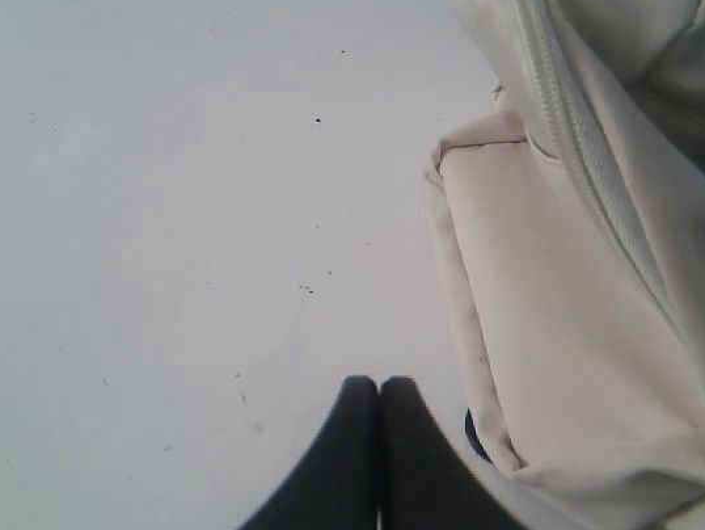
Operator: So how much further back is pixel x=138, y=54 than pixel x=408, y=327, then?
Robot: 22 cm
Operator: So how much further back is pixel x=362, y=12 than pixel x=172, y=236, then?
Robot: 21 cm
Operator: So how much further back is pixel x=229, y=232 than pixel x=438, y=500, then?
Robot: 29 cm
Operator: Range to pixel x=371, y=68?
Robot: 50 cm
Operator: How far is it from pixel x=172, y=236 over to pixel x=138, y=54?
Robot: 24 cm
